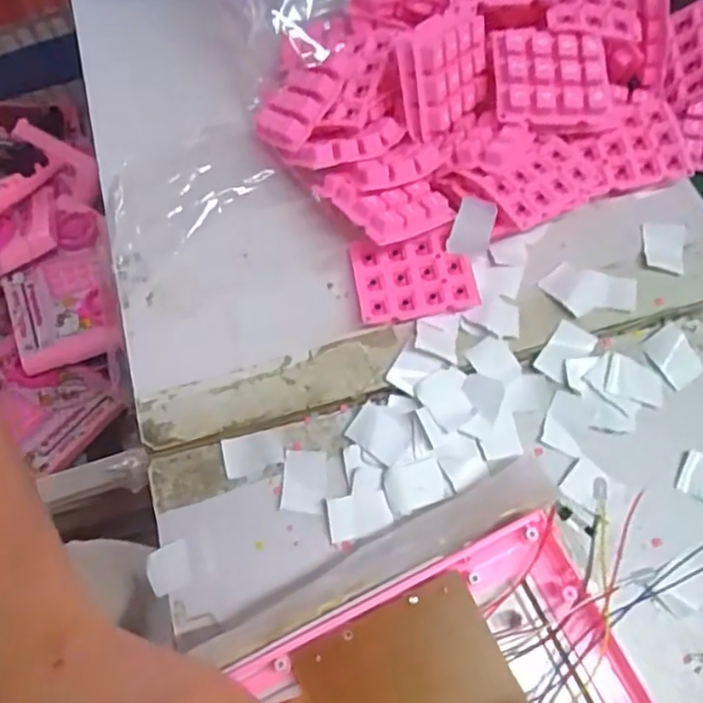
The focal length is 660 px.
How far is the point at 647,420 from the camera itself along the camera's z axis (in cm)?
32.1

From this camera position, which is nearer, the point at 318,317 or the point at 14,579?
the point at 14,579

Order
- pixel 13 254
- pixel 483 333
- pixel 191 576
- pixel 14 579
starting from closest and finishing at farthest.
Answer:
pixel 14 579 → pixel 191 576 → pixel 483 333 → pixel 13 254

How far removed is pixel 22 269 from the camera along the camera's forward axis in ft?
2.368

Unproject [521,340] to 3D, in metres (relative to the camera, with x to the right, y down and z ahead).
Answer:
(0.085, -0.006, 0.331)

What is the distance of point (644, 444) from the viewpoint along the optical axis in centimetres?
31.8

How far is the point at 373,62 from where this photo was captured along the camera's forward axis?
342 millimetres

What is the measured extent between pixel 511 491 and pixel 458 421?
4.6 cm

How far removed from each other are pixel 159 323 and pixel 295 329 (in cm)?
7.2

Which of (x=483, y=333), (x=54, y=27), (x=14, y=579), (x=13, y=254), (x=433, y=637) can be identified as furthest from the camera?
(x=54, y=27)

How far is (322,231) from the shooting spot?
36.1cm

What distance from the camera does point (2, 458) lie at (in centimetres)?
23.4

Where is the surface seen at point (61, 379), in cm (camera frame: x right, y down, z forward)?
(-31.5, 3.0, 71.6)

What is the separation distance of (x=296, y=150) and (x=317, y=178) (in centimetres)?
1.9

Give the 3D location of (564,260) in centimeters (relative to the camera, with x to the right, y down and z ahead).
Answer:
(11.3, -4.8, 34.8)

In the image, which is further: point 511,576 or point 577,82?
point 577,82

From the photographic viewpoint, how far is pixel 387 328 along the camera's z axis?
33.6 cm

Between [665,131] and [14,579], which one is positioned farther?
[665,131]

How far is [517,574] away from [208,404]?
6.39 inches

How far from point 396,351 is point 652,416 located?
5.10 inches

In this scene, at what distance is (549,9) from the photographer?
34.3 cm

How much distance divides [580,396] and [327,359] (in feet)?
0.417

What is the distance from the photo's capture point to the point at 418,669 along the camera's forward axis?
25.0cm
